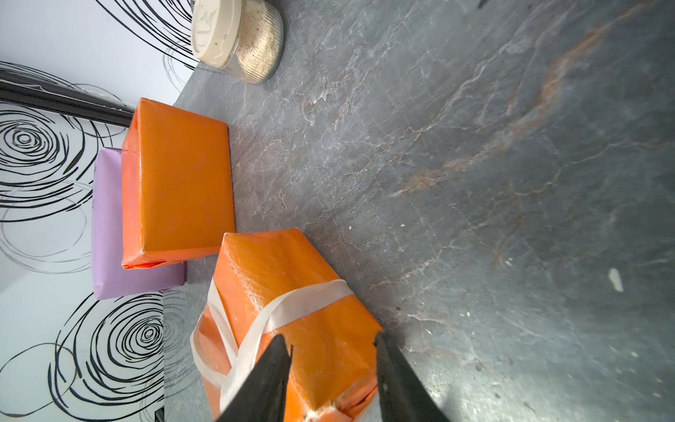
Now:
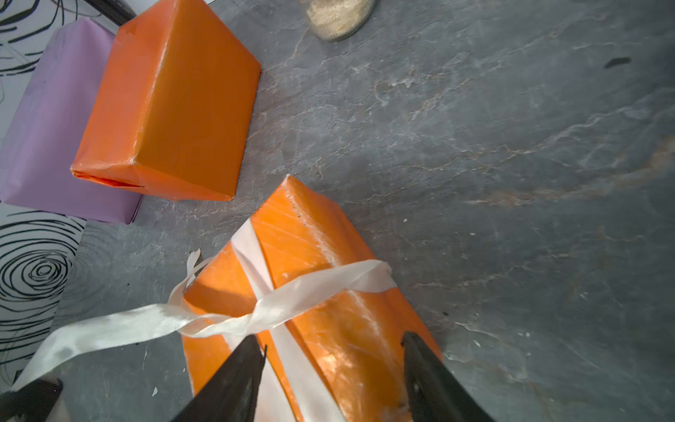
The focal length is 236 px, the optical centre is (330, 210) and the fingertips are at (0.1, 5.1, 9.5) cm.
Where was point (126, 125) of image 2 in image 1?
[135, 225]
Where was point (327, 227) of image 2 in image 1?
[254, 270]
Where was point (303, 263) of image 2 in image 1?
[242, 307]
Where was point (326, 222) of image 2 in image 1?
[255, 265]
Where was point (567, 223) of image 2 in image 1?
[479, 189]
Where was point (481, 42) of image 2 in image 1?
[369, 30]
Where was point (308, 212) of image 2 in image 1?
[238, 263]
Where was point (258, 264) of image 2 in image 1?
[222, 313]
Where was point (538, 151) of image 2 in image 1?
[438, 123]
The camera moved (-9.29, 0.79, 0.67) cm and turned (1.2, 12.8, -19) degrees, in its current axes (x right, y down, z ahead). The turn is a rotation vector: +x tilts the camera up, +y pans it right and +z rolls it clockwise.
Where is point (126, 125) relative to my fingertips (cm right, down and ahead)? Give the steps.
Match in image 1: (135, 225)
Lens distortion: small
Corrected for the turn = (135, 225) rotated by (-1.2, -12.8, 19) degrees = (32, 143)
Parallax in x = 32 − 126 = -94 px
Pixels from centre = 32 − 330 = -298 px
Depth = (focal length × move right − pixels from centre × move ahead) ÷ parallax = (236 × (-9.29) − (-298) × 0.67) ÷ (-94) = (-2192.44 − (-199.66)) ÷ (-94) = -1992.78 ÷ (-94) = 21.2 cm
Right of the camera ≈ -18.3 cm
Down from the camera ≈ -7.1 cm
Offset = (right, down, depth) − fingertips = (-18.3, -7.1, 21.2) − (0.1, 5.1, 9.5) = (-18.4, -12.2, 11.7) cm
Would the fingertips close on that exact spot? no
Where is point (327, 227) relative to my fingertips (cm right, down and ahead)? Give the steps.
Match in image 1: (254, 270)
Lens distortion: small
Corrected for the turn = (254, 270) rotated by (-1.2, -12.8, 19) degrees = (171, 242)
Parallax in x = 171 − 327 = -156 px
Pixels from centre = 171 − 330 = -159 px
Depth = (focal length × move right − pixels from centre × move ahead) ÷ parallax = (236 × (-9.29) − (-159) × 0.67) ÷ (-156) = (-2192.44 − (-106.53)) ÷ (-156) = -2085.91 ÷ (-156) = 13.4 cm
Right of the camera = (x − centre x) × depth ÷ focal length = (327 − 330) × 13.4 ÷ 236 = -0.2 cm
Down from the camera = (y − centre y) × depth ÷ focal length = (227 − 210) × 13.4 ÷ 236 = 1.0 cm
Offset = (right, down, depth) − fingertips = (-0.2, 1.0, 13.4) − (0.1, 5.1, 9.5) = (-0.3, -4.1, 3.9) cm
Would the fingertips close on that exact spot? no
